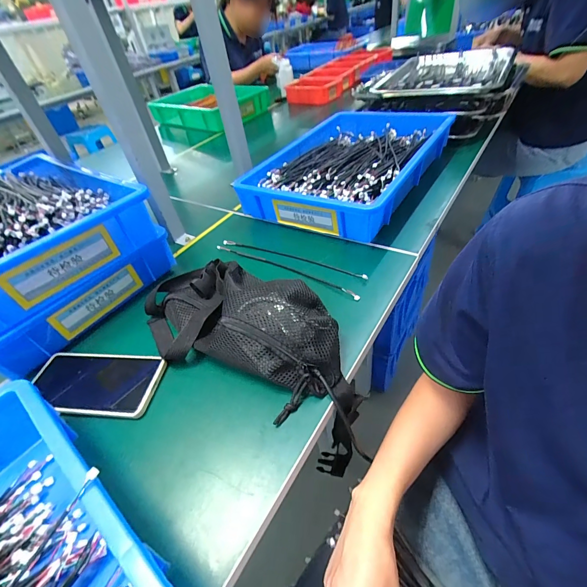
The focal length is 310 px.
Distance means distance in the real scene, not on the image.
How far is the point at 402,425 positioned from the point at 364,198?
352 millimetres

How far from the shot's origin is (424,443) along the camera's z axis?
1.157ft

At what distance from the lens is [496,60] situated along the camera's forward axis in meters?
0.855

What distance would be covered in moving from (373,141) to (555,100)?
669 mm

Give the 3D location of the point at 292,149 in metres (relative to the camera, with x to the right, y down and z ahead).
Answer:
(-0.003, -0.319, 0.696)

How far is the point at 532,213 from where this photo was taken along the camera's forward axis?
0.673ft

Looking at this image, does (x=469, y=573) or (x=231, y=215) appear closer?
(x=469, y=573)

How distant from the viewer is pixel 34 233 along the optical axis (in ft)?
1.442

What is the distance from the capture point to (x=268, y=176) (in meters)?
0.632

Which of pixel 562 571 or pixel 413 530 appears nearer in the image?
pixel 562 571

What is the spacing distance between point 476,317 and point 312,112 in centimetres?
129.5

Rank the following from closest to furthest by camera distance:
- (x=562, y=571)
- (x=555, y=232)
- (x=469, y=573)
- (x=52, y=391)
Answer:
(x=555, y=232), (x=562, y=571), (x=469, y=573), (x=52, y=391)

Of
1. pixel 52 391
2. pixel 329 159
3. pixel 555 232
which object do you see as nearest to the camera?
pixel 555 232

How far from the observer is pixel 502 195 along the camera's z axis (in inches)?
56.04

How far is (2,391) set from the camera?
0.313 metres

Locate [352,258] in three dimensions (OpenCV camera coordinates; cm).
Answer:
(9.3, -5.6, 49.9)

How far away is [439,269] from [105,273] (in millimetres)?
1562

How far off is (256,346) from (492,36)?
1431mm

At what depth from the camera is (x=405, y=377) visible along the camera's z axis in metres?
1.051

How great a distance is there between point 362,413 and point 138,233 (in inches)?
35.28

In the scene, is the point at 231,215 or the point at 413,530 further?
the point at 231,215

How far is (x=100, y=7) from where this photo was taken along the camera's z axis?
2.468 feet

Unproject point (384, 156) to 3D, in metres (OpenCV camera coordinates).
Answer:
(0.175, -0.263, 0.604)
